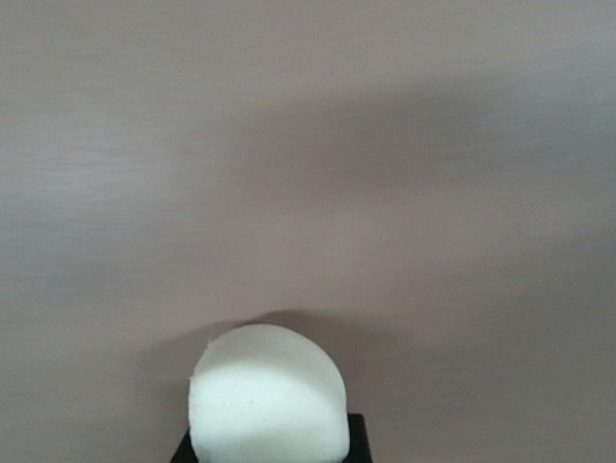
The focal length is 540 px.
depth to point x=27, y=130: 16cm
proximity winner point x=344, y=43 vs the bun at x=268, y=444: The bun at x=268, y=444
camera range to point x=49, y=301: 16cm
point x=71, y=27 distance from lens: 15cm
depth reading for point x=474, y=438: 17cm
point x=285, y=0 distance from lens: 15cm
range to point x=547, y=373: 17cm
